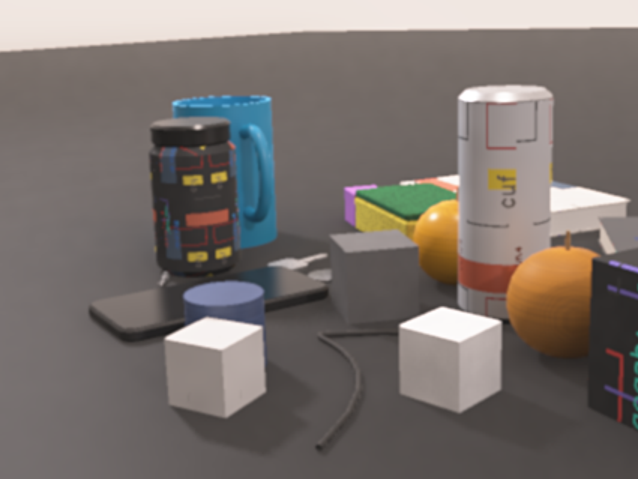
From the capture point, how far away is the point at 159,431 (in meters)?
0.428

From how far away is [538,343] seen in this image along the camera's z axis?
48.6cm

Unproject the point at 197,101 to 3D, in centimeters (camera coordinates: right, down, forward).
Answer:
(-10.1, -11.5, 78.1)

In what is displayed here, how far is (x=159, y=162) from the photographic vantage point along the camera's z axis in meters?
0.650

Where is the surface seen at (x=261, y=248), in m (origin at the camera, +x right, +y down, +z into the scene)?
(-0.045, 0.007, 0.742)

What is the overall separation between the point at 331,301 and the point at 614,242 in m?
0.204

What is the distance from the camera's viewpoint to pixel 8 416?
0.449m

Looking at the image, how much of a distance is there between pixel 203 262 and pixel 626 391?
12.97 inches

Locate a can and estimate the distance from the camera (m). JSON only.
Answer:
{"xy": [502, 189], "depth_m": 0.530}

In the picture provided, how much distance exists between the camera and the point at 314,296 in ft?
1.981

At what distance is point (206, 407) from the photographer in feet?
1.460

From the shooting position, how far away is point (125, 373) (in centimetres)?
49.8

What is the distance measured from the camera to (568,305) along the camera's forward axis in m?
0.470

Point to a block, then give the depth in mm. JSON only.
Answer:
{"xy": [374, 277], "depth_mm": 558}

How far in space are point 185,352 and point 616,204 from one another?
454 mm
